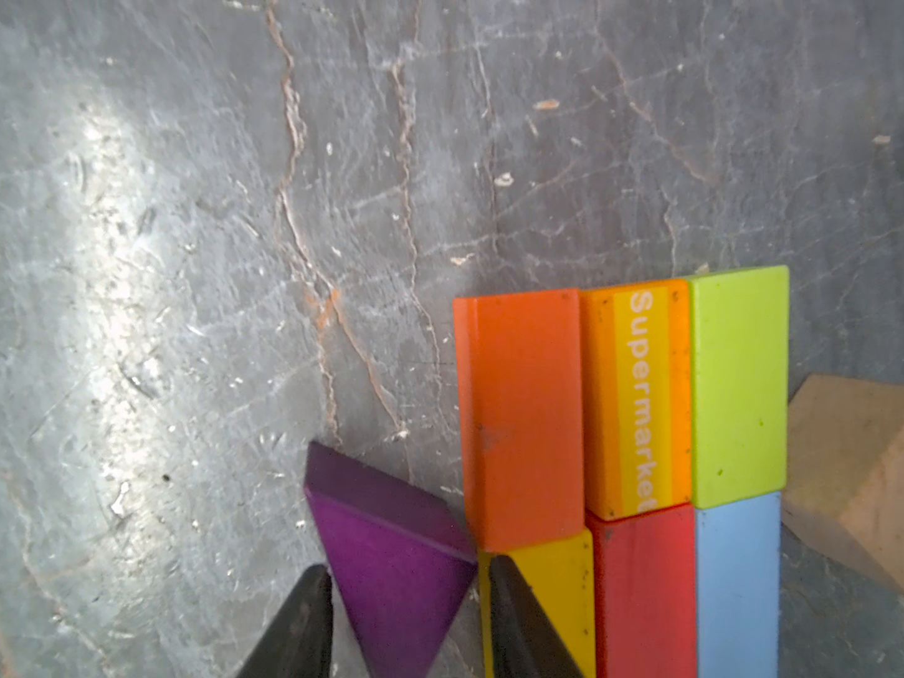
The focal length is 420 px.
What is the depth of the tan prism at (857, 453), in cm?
11.6
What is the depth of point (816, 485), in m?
0.12
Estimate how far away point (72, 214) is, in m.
0.09
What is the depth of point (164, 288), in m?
0.10
